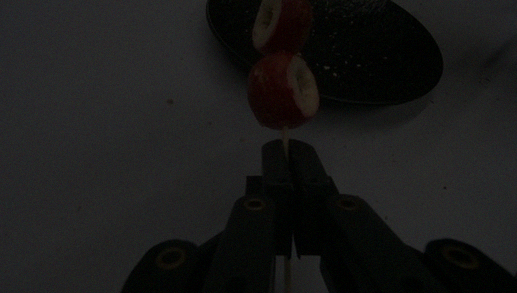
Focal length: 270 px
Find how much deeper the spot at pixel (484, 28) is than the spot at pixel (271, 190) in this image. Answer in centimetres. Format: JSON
{"result_cm": 25.4}
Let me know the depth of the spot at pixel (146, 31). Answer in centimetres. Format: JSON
{"result_cm": 22.3}
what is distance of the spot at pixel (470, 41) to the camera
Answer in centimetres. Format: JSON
{"result_cm": 30.4}
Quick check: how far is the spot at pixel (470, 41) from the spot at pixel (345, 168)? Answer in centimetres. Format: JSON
{"result_cm": 26.9}
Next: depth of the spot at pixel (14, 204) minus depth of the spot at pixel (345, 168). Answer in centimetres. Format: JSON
{"result_cm": -4.2}
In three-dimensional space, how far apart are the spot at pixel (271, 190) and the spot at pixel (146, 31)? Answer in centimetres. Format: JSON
{"result_cm": 20.7}
